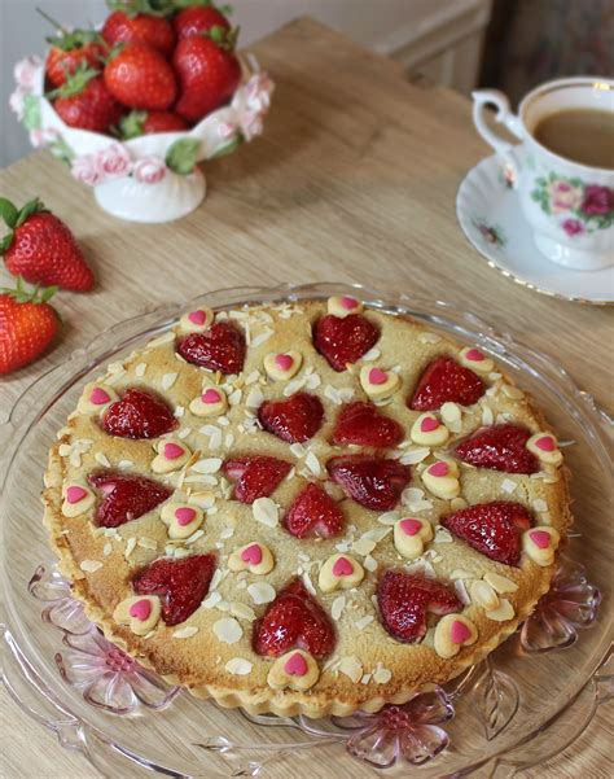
### Tell me the distance from the viewpoint to the strawberry with green leaves seen at 205,73. Use inches.
35.1 in

### Figure out whether the strawberry bakewell tart or the teacup handle is nearer the camera.
the strawberry bakewell tart

### Next, the distance between the strawberry bakewell tart seen at 305,507 and the tart crust seen at 237,526. Use inches.
1.3 in

### If I drew a straight line from the strawberry with green leaves seen at 205,73 to the teacup handle seen at 500,118, how long would it be, in inches?
6.7 in

